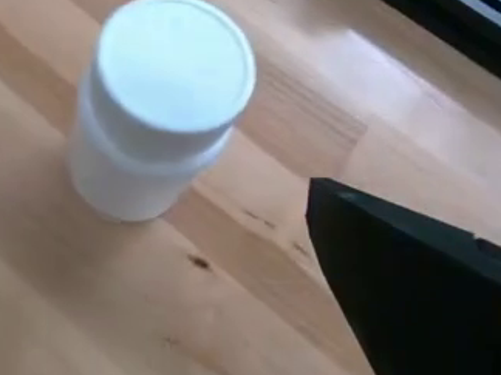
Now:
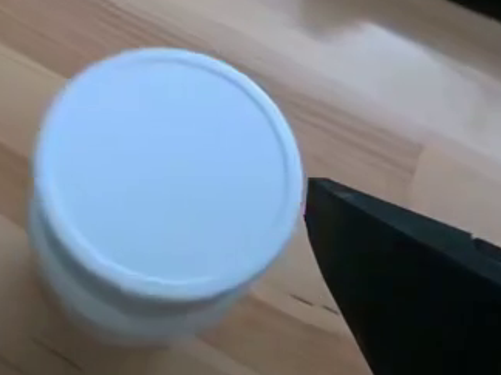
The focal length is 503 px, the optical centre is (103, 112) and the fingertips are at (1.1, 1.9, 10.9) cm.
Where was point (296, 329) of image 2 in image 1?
[239, 232]
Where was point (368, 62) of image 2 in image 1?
[342, 59]
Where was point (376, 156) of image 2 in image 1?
[330, 127]
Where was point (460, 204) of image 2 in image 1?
[385, 170]
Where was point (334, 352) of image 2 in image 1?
[265, 253]
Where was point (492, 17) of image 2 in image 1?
[449, 44]
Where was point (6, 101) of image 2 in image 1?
[58, 36]
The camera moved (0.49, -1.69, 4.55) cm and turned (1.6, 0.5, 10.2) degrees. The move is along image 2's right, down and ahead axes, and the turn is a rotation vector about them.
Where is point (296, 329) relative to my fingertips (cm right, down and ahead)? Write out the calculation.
In image 1: (239, 232)
Lens distortion: small
Corrected for the turn = (239, 232) rotated by (-1.6, -0.5, -10.2) degrees = (256, 221)
Shift in y = 221 - 329 = -108 px
Pixels from centre = 221 - 112 = 109 px
Depth = (focal length * move down - pixels from centre * move ahead) / shift = (503 * (-1.69) - 109 * 4.55) / (-108) = (-850.07 - 495.95) / (-108) = -1346.02 / (-108) = 12.5 cm
Right of the camera = (x - centre x) * depth / focal length = (296 - 103) * 12.5 / 503 = 4.8 cm
Down from the camera = (y - centre y) * depth / focal length = (329 - 112) * 12.5 / 503 = 5.4 cm
Offset = (right, down, depth) - fingertips = (4.8, 5.4, 12.5) - (1.1, 1.9, 10.9) = (3.7, 3.5, 1.6) cm
Is that point where the fingertips would close? no
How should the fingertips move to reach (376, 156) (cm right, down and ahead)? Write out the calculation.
In image 1: (330, 127)
Lens distortion: small
Corrected for the turn = (330, 127) rotated by (-1.6, -0.5, -10.2) degrees = (325, 101)
Shift in y = 101 - 156 = -55 px
Pixels from centre = 101 - 112 = -11 px
Depth = (focal length * move down - pixels from centre * move ahead) / shift = (503 * (-1.69) - (-11) * 4.55) / (-55) = (-850.07 - (-50.05)) / (-55) = -800.02 / (-55) = 14.5 cm
Right of the camera = (x - centre x) * depth / focal length = (376 - 103) * 14.5 / 503 = 7.9 cm
Down from the camera = (y - centre y) * depth / focal length = (156 - 112) * 14.5 / 503 = 1.3 cm
Offset = (right, down, depth) - fingertips = (7.9, 1.3, 14.5) - (1.1, 1.9, 10.9) = (6.8, -0.6, 3.6) cm
Is that point where the fingertips would close? no
